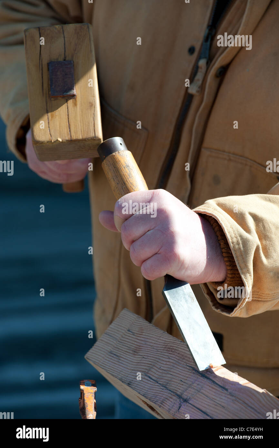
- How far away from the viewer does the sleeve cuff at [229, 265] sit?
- Approximately 105.4cm.
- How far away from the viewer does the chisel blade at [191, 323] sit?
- Approximately 103.4cm.
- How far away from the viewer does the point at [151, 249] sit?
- Approximately 103.3cm.
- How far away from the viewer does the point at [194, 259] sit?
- Approximately 103.8cm.
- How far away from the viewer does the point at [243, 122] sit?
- Approximately 127.3cm.
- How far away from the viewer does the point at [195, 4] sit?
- Approximately 132.9cm.
